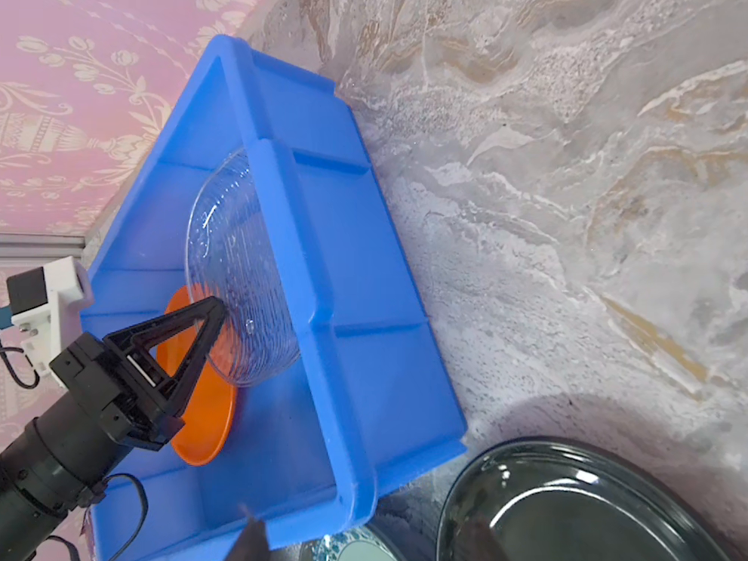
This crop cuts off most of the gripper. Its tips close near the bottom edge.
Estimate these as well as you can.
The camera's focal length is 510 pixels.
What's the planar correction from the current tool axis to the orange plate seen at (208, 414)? left by 0.133 m; down by 0.237 m
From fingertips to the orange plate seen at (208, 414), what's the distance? 0.397 m
